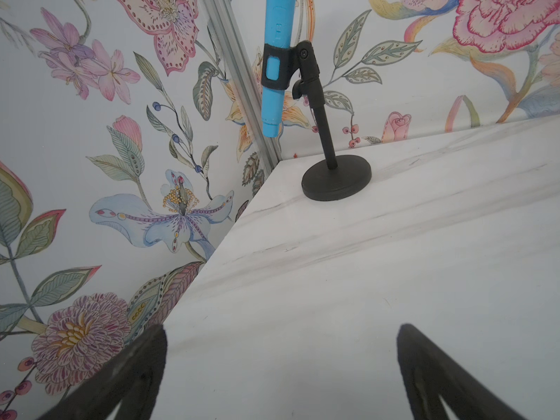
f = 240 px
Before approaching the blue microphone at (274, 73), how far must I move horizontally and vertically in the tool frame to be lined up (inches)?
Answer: 0.5 inches left, then 3.7 inches up
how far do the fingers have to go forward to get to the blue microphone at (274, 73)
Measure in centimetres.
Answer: Approximately 28.0 centimetres
